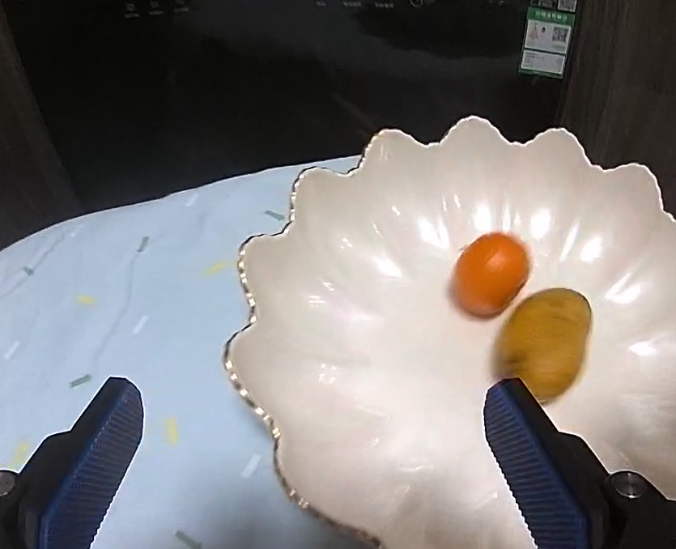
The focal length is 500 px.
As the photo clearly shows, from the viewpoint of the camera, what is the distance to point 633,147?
44.0 cm

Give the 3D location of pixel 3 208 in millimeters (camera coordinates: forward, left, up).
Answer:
(523, 423, 80)

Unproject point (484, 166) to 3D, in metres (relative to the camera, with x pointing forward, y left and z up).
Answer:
(0.314, -0.098, 0.071)

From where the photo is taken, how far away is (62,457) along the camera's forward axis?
0.233 feet

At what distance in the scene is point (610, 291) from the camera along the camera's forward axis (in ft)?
0.935

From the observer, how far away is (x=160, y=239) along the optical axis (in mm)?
339

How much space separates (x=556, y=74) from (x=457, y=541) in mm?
392

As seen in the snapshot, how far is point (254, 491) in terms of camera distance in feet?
0.752

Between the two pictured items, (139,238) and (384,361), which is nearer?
(384,361)

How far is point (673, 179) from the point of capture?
1.495 feet

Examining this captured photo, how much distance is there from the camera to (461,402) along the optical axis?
9.92 inches

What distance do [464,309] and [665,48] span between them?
0.328 metres

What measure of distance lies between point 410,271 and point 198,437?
158 mm

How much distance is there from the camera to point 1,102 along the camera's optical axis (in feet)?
1.560

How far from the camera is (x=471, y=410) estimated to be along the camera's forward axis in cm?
24.9

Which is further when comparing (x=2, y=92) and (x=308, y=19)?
(x=2, y=92)

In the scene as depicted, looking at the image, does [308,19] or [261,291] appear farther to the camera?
[308,19]

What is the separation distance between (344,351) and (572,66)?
336 mm

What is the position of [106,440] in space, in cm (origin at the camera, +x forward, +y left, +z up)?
(8.1, 4.2, -3.1)

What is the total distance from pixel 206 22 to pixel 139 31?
0.245 feet

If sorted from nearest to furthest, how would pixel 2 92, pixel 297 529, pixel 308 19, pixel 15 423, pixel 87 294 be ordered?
pixel 297 529
pixel 15 423
pixel 87 294
pixel 308 19
pixel 2 92

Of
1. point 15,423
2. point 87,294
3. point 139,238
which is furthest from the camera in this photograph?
point 139,238

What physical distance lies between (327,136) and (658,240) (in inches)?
13.29
